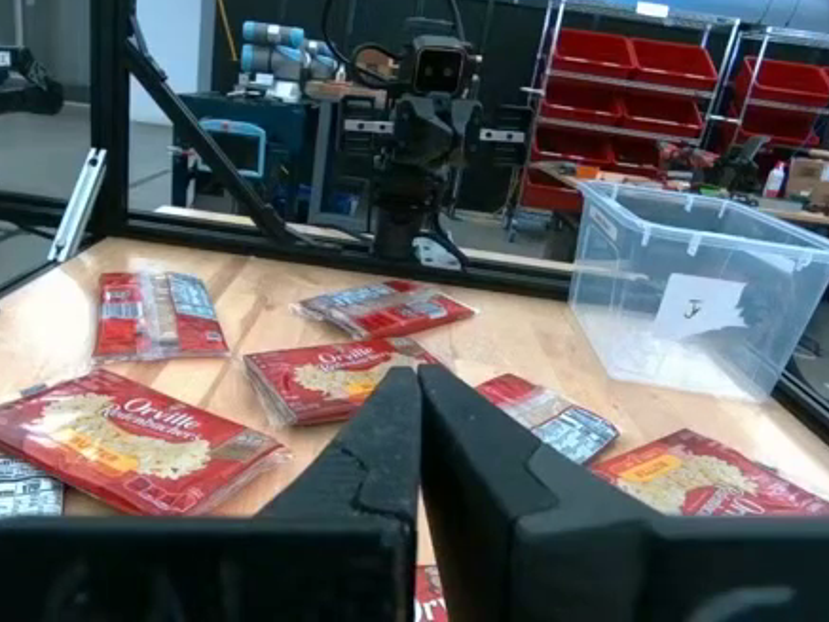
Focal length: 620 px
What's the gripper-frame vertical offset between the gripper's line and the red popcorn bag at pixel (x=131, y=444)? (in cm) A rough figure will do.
Down 16cm
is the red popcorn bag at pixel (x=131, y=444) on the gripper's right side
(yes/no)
No
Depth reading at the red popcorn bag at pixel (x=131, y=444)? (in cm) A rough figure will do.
Around 36cm
